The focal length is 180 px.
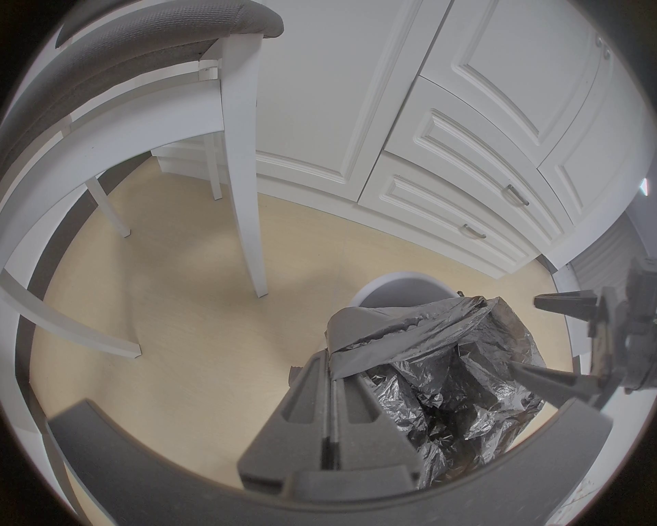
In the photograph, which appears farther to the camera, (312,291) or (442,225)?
(442,225)

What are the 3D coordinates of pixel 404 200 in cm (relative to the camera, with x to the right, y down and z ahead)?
(22.2, -18.1, 47.1)

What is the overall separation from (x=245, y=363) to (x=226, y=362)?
0.040m

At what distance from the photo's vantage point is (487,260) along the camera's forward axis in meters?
0.570

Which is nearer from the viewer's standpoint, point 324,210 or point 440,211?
point 440,211

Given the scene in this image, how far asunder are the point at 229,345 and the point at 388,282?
1.100 ft

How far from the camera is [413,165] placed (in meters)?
0.378

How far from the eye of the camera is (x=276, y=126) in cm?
36.0

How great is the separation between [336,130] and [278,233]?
312mm

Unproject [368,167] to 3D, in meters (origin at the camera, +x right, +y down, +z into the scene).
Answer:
(0.104, -0.246, 0.413)

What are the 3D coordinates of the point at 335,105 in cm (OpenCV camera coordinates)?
(1.7, -34.0, 30.3)

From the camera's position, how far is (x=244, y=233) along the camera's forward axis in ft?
0.677

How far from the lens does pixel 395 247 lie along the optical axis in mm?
582

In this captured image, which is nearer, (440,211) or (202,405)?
(202,405)

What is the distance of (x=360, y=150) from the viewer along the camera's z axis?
38.2 cm

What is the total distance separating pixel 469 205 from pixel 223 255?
69.8cm

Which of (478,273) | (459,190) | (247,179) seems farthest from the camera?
(478,273)

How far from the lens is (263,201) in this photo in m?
0.547

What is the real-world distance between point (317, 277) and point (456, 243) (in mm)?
505

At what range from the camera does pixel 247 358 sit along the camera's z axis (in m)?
0.318

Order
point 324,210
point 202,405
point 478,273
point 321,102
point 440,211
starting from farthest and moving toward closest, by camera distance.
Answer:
point 478,273, point 324,210, point 440,211, point 321,102, point 202,405

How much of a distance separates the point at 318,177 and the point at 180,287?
45.6cm

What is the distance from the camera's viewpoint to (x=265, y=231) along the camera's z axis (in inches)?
19.33
